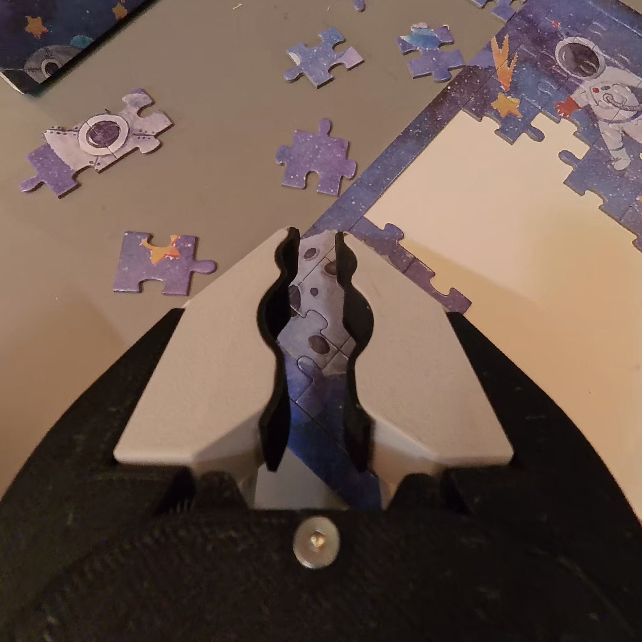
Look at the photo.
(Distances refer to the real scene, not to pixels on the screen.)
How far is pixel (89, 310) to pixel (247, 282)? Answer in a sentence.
The direct distance between pixel (89, 310) and pixel (247, 282) works out to 9.8 cm.
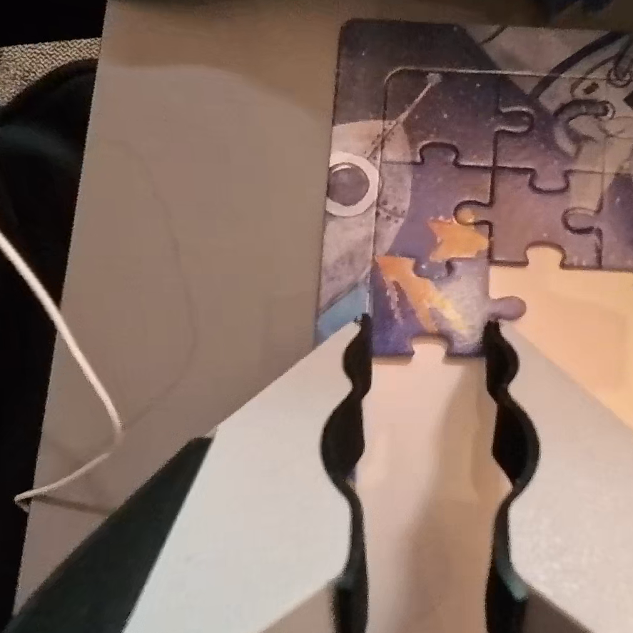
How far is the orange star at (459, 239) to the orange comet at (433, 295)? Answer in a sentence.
The direct distance between the orange star at (459, 239) and the orange comet at (433, 295) works out to 1.7 cm.
